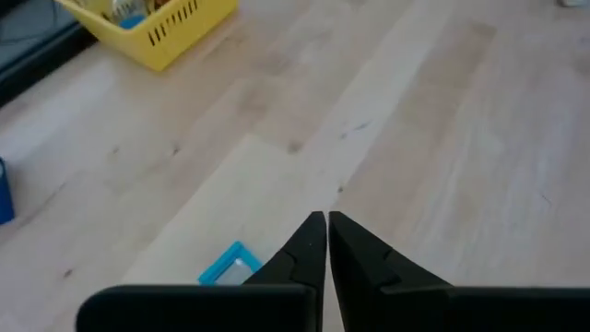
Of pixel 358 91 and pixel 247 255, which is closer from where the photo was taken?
pixel 247 255

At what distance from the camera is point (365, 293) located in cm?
6.7

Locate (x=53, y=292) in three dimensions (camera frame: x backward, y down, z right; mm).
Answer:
(-194, 81, -161)

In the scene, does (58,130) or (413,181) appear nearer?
(413,181)

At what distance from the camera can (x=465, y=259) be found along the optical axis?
0.20 meters

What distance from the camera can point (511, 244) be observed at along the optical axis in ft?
0.68

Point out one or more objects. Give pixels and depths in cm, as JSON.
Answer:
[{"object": "teal block", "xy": [229, 264], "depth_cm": 18.9}]

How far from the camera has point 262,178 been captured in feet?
0.77

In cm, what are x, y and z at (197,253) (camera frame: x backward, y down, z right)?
(-20.7, 5.8, -6.9)

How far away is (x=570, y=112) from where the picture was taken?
0.858 ft

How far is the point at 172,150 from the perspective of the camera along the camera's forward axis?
9.70 inches

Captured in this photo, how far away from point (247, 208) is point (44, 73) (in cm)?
25.2

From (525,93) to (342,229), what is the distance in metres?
0.28

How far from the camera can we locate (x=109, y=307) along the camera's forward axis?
0.04 metres

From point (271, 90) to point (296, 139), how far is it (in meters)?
0.06

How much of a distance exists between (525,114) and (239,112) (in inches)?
9.99

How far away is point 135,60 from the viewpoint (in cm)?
29.4

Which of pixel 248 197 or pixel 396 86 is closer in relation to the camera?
pixel 248 197
